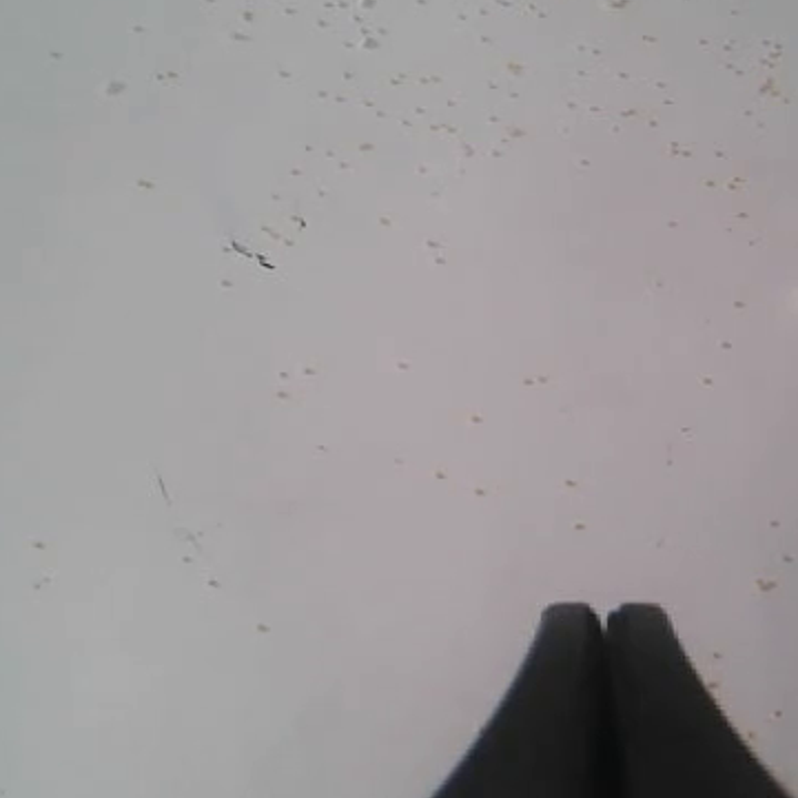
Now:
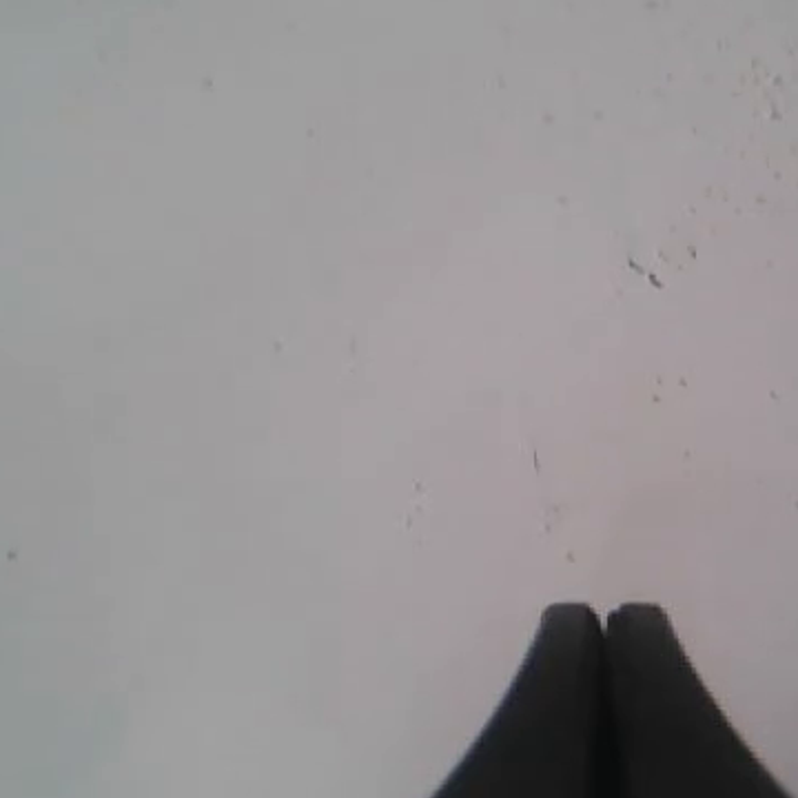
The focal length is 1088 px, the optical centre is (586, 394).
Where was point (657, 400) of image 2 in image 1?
[284, 396]
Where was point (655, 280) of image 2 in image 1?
[264, 261]
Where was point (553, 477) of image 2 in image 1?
[184, 505]
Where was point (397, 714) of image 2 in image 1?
[58, 792]
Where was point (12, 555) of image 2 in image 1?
out of view
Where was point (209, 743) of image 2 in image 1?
out of view
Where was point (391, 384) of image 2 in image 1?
out of view
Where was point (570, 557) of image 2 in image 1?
[214, 586]
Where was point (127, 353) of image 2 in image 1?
out of view
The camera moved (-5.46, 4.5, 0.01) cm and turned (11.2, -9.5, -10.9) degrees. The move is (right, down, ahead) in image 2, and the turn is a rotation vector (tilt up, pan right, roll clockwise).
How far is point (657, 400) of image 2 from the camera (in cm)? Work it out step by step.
In image 1: (284, 396)
Lens distortion: small
Corrected for the turn = (284, 396) rotated by (-11.2, 9.5, 10.9) degrees = (453, 567)
Disparity in x = 453 - 657 = -204 px
Pixels from centre = 453 - 586 = -133 px
Depth = (focal length * move right - pixels from centre * move ahead) / disparity = (1088 * (-5.46) - (-133) * 0.01) / (-204) = (-5940.48 - (-1.33)) / (-204) = -5939.15 / (-204) = 29.1 cm
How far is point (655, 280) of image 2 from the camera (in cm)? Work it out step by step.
In image 1: (264, 261)
Lens distortion: small
Corrected for the turn = (264, 261) rotated by (-11.2, 9.5, 10.9) degrees = (464, 435)
Disparity in x = 464 - 655 = -191 px
Pixels from centre = 464 - 586 = -122 px
Depth = (focal length * move right - pixels from centre * move ahead) / disparity = (1088 * (-5.46) - (-122) * 0.01) / (-191) = (-5940.48 - (-1.22)) / (-191) = -5939.26 / (-191) = 31.1 cm
